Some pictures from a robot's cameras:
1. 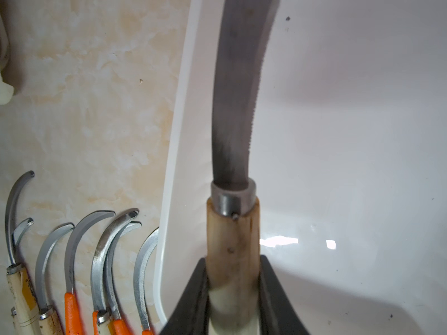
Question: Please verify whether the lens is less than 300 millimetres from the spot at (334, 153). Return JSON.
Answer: {"answer": true}

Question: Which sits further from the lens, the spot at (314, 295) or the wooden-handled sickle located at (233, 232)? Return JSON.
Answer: {"answer": "spot at (314, 295)"}

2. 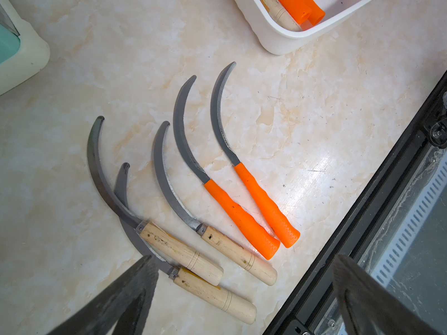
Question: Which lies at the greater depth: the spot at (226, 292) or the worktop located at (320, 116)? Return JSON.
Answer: {"answer": "worktop located at (320, 116)"}

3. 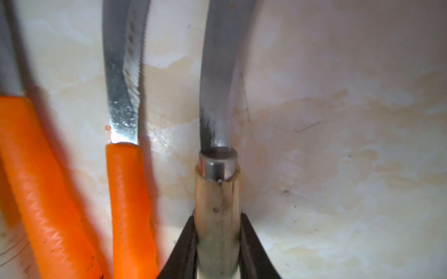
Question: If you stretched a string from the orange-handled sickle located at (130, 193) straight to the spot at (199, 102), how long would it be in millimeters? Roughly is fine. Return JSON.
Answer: {"answer_mm": 55}

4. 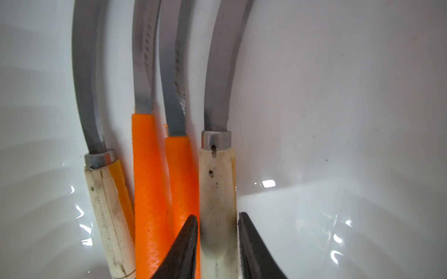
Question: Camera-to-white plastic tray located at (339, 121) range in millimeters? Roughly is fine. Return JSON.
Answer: {"answer_mm": 89}

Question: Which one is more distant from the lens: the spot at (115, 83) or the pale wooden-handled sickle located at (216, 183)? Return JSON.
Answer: {"answer": "spot at (115, 83)"}

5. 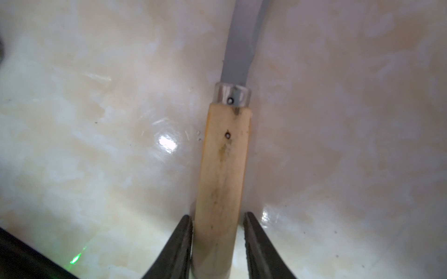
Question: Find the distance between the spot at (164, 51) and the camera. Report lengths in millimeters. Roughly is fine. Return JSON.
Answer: {"answer_mm": 79}

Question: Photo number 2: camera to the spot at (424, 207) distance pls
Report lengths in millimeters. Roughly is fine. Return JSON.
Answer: {"answer_mm": 320}

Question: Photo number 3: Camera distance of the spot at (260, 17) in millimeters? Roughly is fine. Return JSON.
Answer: {"answer_mm": 61}

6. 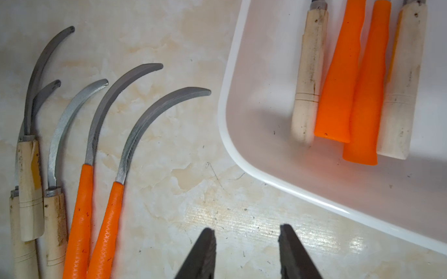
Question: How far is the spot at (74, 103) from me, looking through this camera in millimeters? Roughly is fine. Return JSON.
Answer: {"answer_mm": 326}

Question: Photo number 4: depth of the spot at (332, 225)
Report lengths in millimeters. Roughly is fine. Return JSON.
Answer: {"answer_mm": 105}

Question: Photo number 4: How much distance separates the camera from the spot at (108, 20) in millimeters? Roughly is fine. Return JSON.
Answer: {"answer_mm": 92}

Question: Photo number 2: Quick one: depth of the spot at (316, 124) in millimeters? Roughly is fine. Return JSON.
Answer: {"answer_mm": 319}

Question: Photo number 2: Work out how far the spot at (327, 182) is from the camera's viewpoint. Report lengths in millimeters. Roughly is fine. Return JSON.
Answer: {"answer_mm": 314}

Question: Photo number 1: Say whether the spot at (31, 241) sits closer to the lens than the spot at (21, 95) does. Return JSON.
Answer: {"answer": false}

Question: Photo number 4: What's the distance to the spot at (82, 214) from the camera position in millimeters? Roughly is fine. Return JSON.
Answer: {"answer_mm": 130}

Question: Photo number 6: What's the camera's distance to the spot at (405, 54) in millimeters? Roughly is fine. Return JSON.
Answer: {"answer_mm": 164}

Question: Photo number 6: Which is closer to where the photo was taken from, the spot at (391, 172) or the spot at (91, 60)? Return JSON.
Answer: {"answer": "spot at (391, 172)"}

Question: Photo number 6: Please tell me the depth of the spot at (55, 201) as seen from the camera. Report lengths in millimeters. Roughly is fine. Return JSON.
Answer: {"answer_mm": 338}

